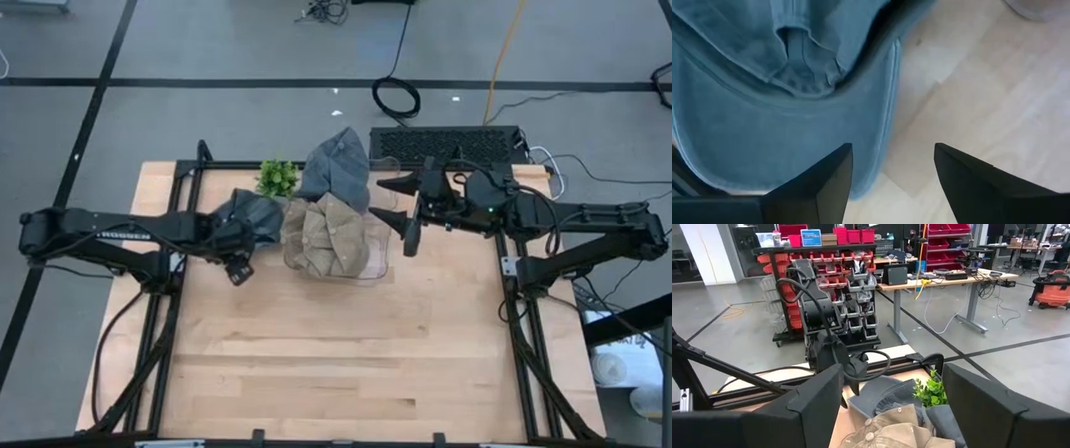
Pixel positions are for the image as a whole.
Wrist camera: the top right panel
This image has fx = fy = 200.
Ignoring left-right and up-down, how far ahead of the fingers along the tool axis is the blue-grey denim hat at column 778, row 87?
6.0 cm
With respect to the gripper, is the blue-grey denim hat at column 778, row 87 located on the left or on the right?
left
